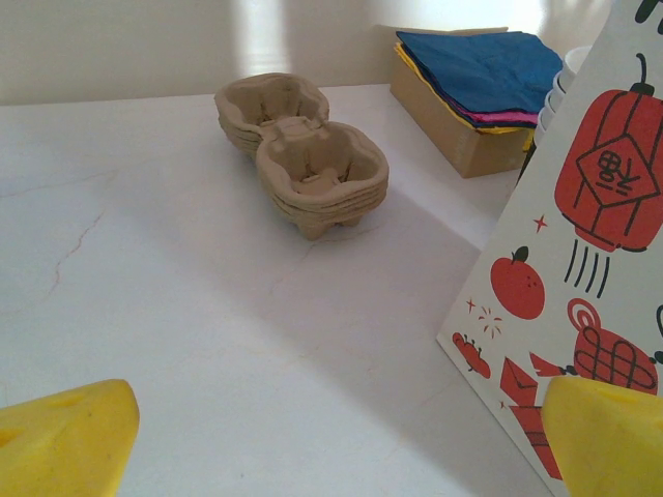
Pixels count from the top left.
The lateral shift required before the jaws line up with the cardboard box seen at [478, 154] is 15 cm right.
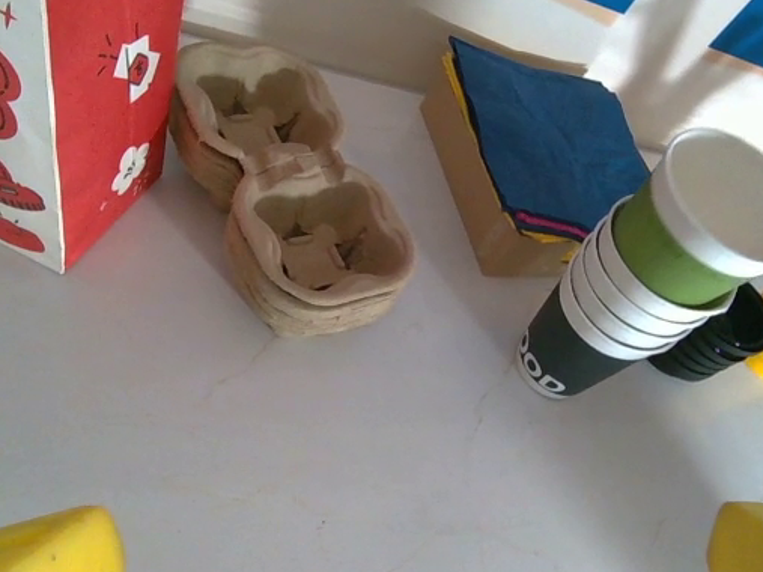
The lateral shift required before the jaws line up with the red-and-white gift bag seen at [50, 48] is 15 cm left.
